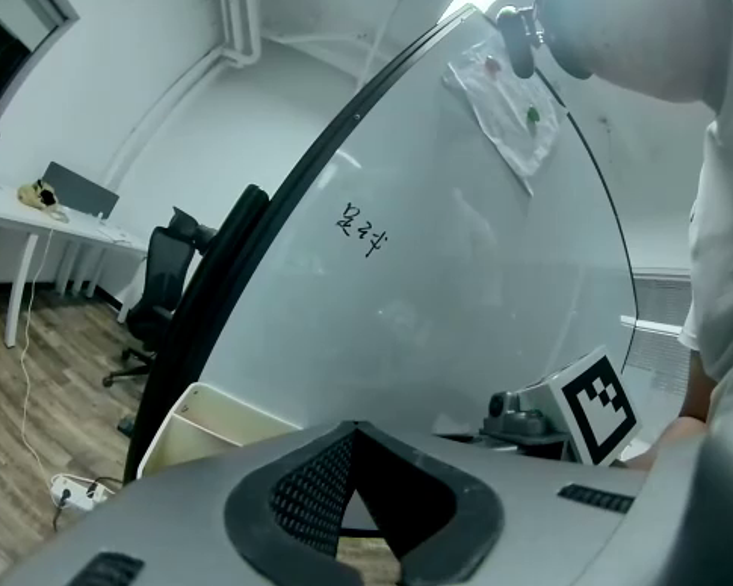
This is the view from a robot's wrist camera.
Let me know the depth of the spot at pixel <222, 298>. Somewhere near 6.4 inches.
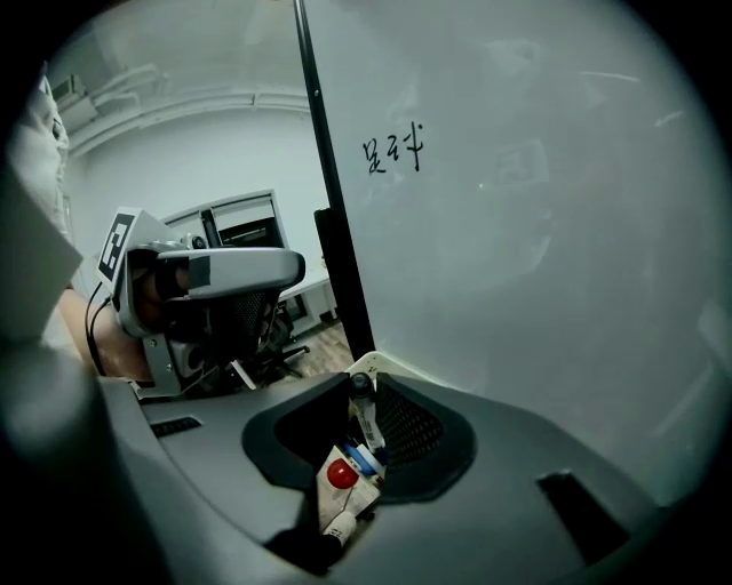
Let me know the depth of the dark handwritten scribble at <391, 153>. Somewhere near 3.7 inches.
